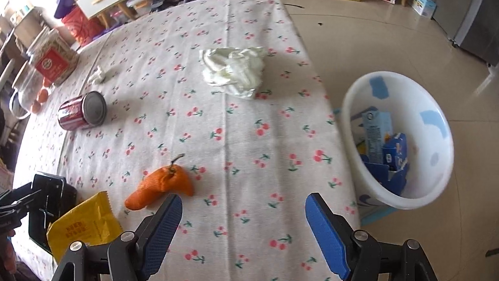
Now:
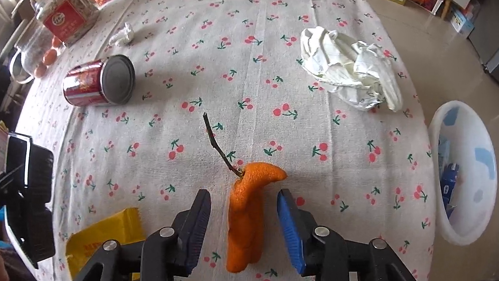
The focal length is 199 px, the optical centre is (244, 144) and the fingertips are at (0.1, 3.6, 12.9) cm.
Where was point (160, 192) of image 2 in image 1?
[121, 177]
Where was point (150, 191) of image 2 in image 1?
[116, 178]
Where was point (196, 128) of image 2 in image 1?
[142, 133]
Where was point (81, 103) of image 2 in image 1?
[71, 128]
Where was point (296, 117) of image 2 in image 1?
[201, 114]
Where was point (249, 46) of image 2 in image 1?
[176, 72]
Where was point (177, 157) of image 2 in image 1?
[131, 153]
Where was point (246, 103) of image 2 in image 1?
[171, 112]
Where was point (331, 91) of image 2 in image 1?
[222, 91]
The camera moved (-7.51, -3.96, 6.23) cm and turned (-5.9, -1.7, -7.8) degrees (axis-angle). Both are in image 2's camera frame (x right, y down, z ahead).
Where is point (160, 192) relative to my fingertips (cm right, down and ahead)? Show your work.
Match in image 1: (121, 177)
Lens distortion: large, but it has little effect on this depth
With the camera's turn undone = (121, 177) rotated by (5.9, 1.7, 7.8) degrees = (128, 140)
Shift in y = 140 - 192 = -52 px
Pixels from centre = 140 - 144 = -4 px
Depth = (focal length * move down - pixels from centre * move ahead) / shift = (199 * (-3.96) - (-4) * 6.23) / (-52) = (-788.04 - (-24.92)) / (-52) = -763.12 / (-52) = 14.7 cm
Right of the camera ~ -6.8 cm
Down from the camera ~ 3.9 cm
Offset = (right, down, depth) - fingertips = (-6.8, 3.9, 14.7) - (0.1, 3.6, 12.9) = (-6.9, 0.3, 1.8) cm
Between the fingers? no
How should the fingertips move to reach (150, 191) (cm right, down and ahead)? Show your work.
Match in image 1: (116, 178)
Lens distortion: large, but it has little effect on this depth
With the camera's turn undone = (116, 178) rotated by (5.9, 1.7, 7.8) degrees = (123, 140)
Shift in y = 140 - 191 = -51 px
Pixels from centre = 140 - 144 = -4 px
Depth = (focal length * move down - pixels from centre * move ahead) / shift = (199 * (-3.96) - (-4) * 6.23) / (-51) = (-788.04 - (-24.92)) / (-51) = -763.12 / (-51) = 15.0 cm
Right of the camera ~ -7.9 cm
Down from the camera ~ 3.9 cm
Offset = (right, down, depth) - fingertips = (-7.9, 3.9, 15.0) - (0.1, 3.6, 12.9) = (-8.0, 0.3, 2.1) cm
Between the fingers? no
